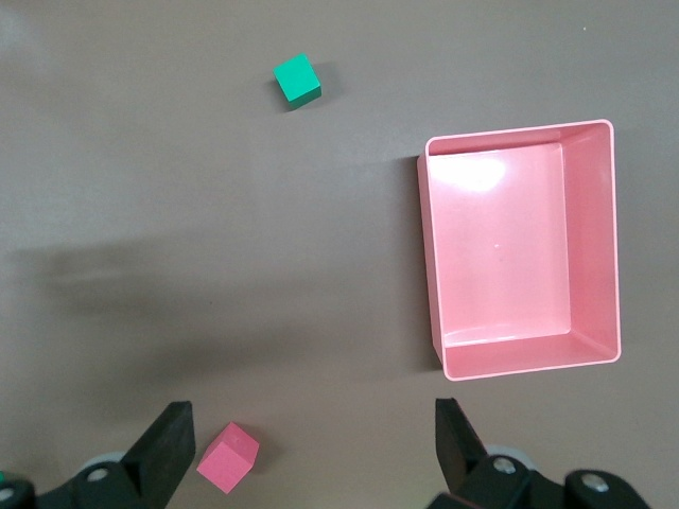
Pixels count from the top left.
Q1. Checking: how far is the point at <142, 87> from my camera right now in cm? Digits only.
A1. 59.1

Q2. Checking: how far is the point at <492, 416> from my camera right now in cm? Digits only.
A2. 65.9

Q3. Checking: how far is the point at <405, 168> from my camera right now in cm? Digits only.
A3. 61.2

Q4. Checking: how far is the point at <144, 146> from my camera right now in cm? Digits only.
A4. 60.2

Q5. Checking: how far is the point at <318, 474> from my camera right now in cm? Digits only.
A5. 66.7

